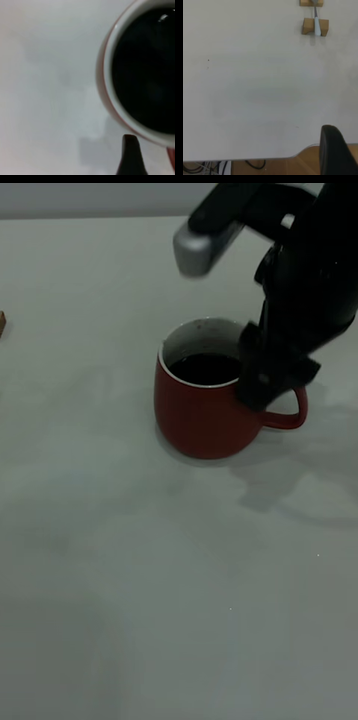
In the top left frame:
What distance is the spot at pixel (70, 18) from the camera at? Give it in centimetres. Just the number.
23.1

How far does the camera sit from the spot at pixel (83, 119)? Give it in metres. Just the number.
0.233

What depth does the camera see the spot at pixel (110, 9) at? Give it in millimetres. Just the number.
227

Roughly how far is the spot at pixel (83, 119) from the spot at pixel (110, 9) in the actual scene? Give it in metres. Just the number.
0.117

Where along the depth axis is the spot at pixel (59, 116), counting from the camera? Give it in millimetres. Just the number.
235

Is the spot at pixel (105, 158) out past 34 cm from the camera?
No.

